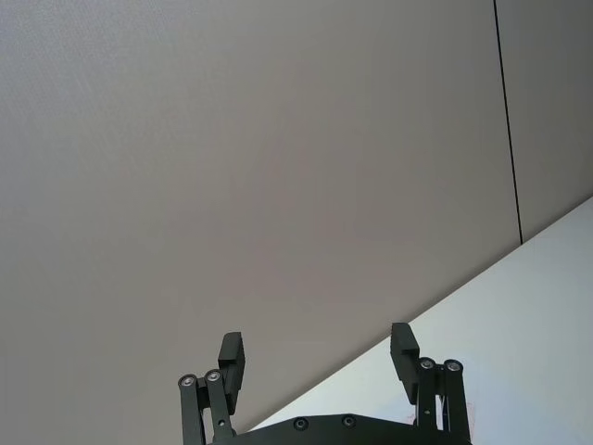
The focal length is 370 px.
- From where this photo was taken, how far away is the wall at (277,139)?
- 376 millimeters
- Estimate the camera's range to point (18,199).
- 283 millimeters
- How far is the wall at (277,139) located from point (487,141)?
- 341 millimeters
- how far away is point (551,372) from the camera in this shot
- 330 millimeters
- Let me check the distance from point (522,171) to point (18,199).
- 659 millimeters
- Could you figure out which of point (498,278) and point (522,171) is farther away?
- point (522,171)
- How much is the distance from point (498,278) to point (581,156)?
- 392 millimeters
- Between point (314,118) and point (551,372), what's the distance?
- 334 millimeters
